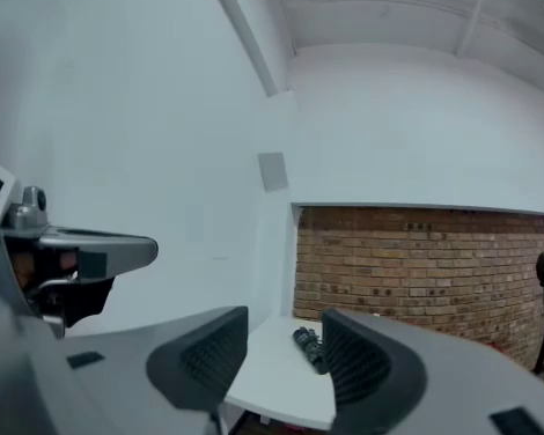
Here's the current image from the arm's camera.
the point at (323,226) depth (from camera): 112.0 cm
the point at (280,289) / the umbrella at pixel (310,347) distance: 43.4 cm
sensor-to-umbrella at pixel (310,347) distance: 47.9 cm
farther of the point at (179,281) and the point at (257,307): the point at (257,307)
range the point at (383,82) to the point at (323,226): 127.3 cm
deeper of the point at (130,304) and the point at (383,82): the point at (383,82)
